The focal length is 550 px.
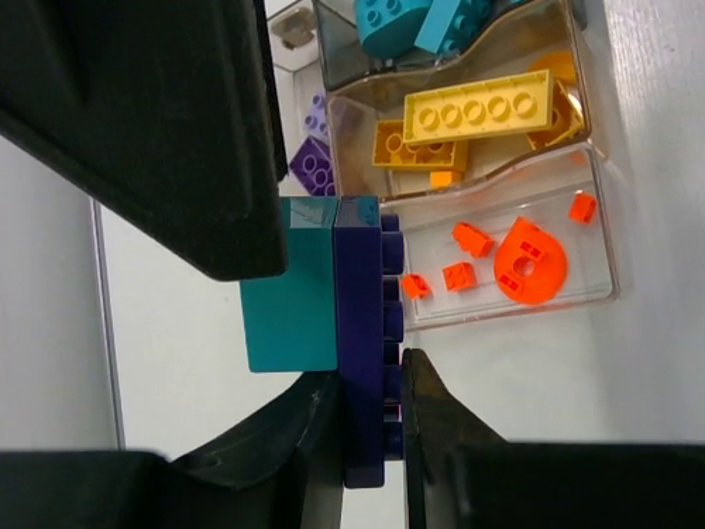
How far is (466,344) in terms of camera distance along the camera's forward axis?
1.206 feet

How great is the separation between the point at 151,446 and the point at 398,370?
0.522 metres

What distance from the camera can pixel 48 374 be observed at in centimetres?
62.7

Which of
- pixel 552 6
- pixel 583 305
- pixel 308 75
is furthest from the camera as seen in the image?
pixel 308 75

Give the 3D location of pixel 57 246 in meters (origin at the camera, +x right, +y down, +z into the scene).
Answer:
(-0.339, -0.020, 0.661)

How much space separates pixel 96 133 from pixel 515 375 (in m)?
0.314

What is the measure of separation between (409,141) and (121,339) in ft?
1.350

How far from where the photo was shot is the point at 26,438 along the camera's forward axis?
1.966 ft

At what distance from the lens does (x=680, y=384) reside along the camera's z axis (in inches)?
11.35

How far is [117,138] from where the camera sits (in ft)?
0.262

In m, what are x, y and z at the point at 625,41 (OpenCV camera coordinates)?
(0.160, -0.130, 0.317)

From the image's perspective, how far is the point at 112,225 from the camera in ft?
2.061

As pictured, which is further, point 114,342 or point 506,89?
point 114,342

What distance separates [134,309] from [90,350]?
0.340ft

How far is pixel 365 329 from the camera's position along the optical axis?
0.117 metres

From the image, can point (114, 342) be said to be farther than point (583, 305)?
Yes

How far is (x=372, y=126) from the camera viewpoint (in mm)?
395

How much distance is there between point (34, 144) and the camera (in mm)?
79

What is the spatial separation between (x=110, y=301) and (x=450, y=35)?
463 millimetres

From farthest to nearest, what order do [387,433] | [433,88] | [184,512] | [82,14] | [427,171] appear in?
[427,171] > [433,88] > [387,433] > [82,14] > [184,512]

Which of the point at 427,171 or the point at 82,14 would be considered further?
the point at 427,171

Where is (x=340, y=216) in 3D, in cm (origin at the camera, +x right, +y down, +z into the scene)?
(-0.2, -1.0, 11.9)
